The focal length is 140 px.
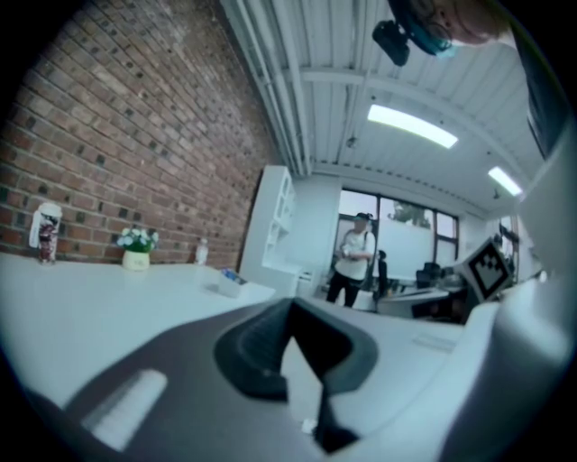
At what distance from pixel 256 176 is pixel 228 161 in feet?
1.684

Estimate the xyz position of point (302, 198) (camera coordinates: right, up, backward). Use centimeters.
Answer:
(25.2, 67.0, -268.5)

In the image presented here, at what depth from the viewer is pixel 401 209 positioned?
2.741 m

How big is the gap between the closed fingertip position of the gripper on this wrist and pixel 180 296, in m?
0.506

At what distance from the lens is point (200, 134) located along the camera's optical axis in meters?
0.667

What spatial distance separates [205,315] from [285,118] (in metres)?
2.094

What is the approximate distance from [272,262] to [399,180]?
3.149 m

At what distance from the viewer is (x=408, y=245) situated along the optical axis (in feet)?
8.461

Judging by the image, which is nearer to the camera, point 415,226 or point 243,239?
point 243,239

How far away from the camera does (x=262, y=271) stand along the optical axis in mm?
1354

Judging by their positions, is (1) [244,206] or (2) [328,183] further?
(2) [328,183]

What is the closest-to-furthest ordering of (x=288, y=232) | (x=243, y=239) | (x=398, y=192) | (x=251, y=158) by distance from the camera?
(x=251, y=158), (x=243, y=239), (x=288, y=232), (x=398, y=192)

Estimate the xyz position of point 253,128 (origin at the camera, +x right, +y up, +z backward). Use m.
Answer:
(-0.377, 1.082, -1.192)

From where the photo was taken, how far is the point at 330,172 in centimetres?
266.7

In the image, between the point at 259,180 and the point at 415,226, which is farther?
the point at 415,226

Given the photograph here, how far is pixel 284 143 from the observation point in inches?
75.42

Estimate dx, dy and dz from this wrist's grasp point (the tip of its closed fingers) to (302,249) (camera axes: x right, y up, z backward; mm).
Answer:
(225, -271, -2394)

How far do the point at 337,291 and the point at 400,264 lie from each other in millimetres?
2042

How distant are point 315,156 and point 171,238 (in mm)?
2807

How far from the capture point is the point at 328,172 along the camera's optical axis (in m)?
2.673

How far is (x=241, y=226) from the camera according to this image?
1.396m

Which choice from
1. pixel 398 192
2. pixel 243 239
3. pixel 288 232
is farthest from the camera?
pixel 398 192

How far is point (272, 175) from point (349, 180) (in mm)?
1988

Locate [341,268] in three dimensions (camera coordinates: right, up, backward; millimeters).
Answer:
(669, -475, -1678)

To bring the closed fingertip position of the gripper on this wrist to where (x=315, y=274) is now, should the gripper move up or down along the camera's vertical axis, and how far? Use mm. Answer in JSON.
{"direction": "down", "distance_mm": 731}

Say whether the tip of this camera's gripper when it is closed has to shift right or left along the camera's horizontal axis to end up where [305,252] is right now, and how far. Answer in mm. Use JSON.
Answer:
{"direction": "right", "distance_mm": 275}

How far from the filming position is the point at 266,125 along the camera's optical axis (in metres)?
1.414
